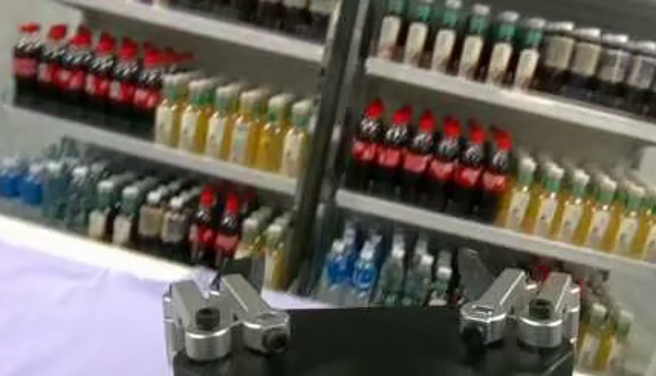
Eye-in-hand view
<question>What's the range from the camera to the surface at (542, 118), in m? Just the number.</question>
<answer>1.547</answer>
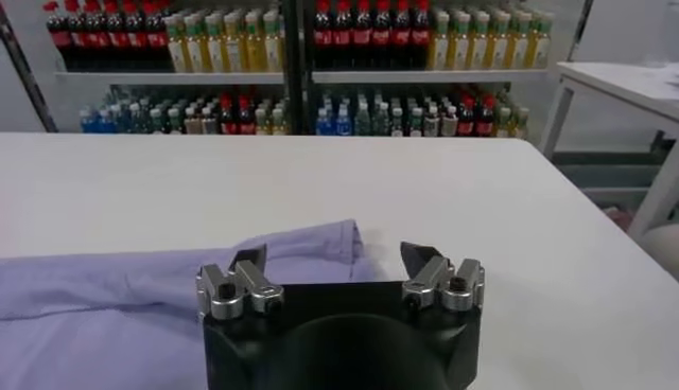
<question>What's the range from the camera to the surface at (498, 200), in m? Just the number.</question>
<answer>0.443</answer>
